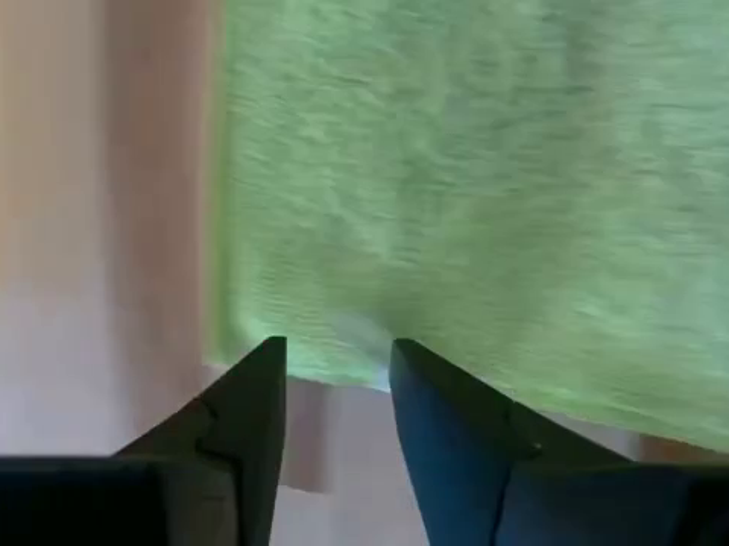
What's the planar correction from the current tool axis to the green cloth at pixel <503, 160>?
right by 4.0 cm, up by 4.1 cm

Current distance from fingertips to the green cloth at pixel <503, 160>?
6.4 cm

